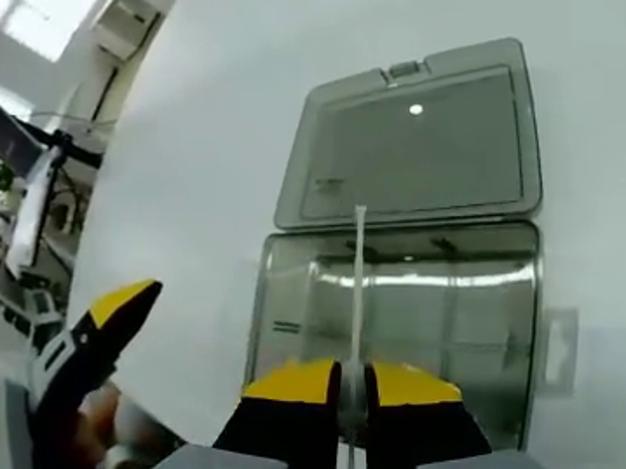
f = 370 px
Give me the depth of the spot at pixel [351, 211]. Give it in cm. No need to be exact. Its depth is about 22 cm.
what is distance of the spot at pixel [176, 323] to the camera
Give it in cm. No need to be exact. Estimated at 36 cm.
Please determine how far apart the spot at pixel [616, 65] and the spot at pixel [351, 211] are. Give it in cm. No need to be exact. Just about 20 cm.
